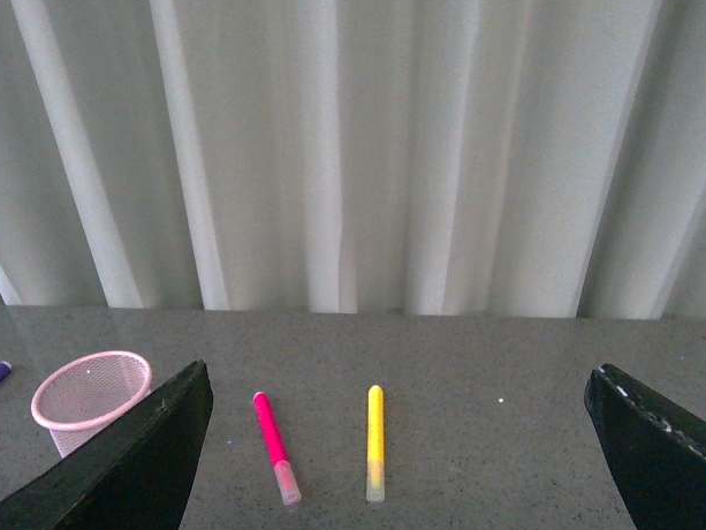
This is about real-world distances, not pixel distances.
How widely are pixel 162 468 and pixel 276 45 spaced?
53.5 centimetres

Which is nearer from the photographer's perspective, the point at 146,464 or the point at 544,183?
the point at 146,464

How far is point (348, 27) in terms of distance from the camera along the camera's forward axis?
483 mm

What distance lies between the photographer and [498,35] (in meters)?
0.49

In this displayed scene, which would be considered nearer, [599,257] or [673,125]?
[673,125]

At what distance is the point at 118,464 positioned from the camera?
68mm

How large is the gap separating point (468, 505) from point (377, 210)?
369 millimetres

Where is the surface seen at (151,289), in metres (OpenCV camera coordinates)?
(-0.295, 0.036, 0.668)

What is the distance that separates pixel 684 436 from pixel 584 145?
54.2 centimetres

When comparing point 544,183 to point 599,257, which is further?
point 599,257

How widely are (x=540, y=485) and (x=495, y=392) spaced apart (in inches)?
4.67

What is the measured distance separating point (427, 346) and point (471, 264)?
13.8 cm

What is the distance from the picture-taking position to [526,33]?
506mm

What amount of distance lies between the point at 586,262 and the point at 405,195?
25.6cm

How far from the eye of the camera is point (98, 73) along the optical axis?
1.710 ft

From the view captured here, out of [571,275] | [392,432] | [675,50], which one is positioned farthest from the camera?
[571,275]

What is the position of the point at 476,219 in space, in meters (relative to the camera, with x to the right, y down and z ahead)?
(0.162, -0.060, 0.605)

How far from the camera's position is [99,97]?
53.1cm

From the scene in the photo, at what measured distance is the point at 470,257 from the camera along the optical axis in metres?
0.63

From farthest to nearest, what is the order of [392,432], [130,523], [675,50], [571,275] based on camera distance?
[571,275]
[675,50]
[392,432]
[130,523]

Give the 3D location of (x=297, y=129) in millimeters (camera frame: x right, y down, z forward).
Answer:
(-68, -167, 569)

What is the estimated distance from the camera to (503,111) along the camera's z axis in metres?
0.55

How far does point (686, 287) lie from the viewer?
0.64m
